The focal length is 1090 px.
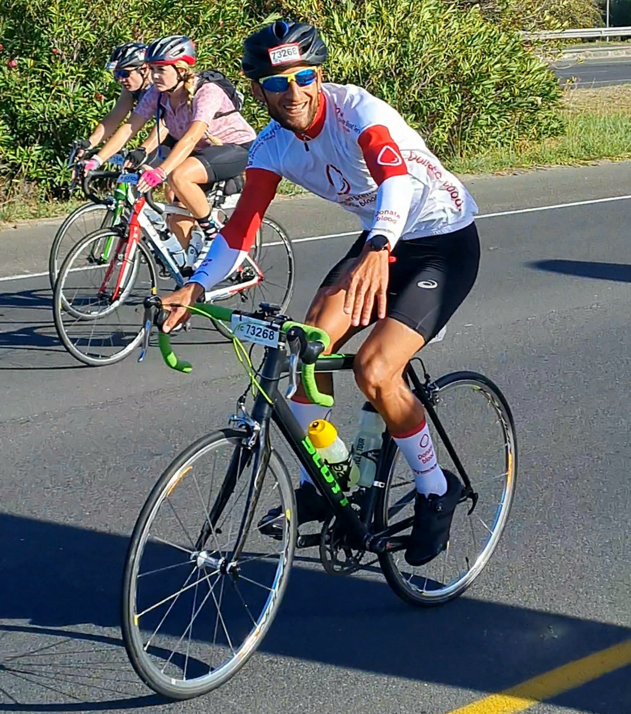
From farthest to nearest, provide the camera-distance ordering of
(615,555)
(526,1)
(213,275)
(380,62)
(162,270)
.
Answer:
(526,1) → (380,62) → (162,270) → (615,555) → (213,275)

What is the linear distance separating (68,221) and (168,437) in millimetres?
2274

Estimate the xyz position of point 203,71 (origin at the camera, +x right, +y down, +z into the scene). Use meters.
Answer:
(-0.86, -2.18, 8.29)

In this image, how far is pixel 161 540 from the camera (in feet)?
11.1

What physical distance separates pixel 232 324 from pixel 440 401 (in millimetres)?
1082

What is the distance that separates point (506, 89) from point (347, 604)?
14901 mm

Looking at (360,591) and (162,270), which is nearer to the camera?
(360,591)

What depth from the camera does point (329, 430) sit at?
3633 millimetres

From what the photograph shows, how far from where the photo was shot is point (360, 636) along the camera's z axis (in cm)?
392

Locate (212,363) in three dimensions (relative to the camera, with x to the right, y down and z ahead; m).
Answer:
(-0.68, 0.04, 7.18)

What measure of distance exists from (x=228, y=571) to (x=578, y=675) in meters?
1.24

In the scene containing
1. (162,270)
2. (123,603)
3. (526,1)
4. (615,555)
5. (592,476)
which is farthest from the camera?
(526,1)

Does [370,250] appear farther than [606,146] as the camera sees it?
No

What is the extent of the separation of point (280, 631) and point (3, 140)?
1034cm

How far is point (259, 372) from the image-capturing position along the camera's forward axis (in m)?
3.38

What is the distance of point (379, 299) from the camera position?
3.29m

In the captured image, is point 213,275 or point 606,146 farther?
point 606,146

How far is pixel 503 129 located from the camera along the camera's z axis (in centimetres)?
1802

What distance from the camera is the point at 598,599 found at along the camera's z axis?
421cm

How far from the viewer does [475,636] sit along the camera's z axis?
3.96m

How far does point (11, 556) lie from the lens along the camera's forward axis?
4.45 metres

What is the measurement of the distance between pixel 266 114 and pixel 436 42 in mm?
3240

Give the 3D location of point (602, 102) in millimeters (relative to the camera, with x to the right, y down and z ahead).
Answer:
(6750, -5991, 25531)
